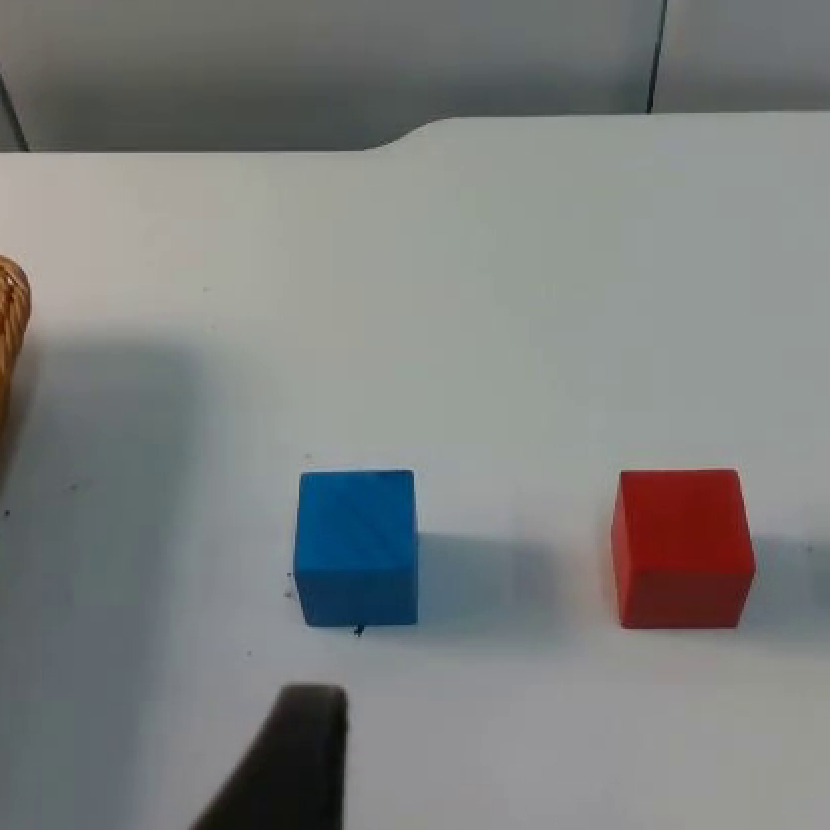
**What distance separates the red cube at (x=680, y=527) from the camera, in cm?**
49.2 centimetres

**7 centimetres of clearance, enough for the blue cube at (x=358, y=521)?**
yep

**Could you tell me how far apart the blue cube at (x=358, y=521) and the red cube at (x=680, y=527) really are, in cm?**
13.0 centimetres

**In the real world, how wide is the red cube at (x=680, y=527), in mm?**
57 millimetres

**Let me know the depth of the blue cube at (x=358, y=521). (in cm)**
50.4 centimetres

